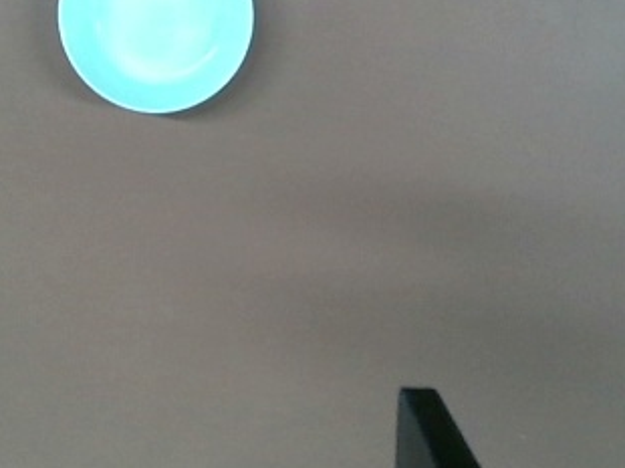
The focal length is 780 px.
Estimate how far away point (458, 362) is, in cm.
56.7
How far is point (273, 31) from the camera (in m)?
0.527
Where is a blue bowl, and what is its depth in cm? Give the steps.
Position in the image: (156, 17)
Edge pixels: (57, 16), (255, 16)
Size in the image = 255 - 57 = 198 px
Actual size: about 12.6 cm
Distance = focal length * actual size / size in the image = 780 * 12.6 / 198 = 49.6 cm
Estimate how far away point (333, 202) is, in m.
0.547
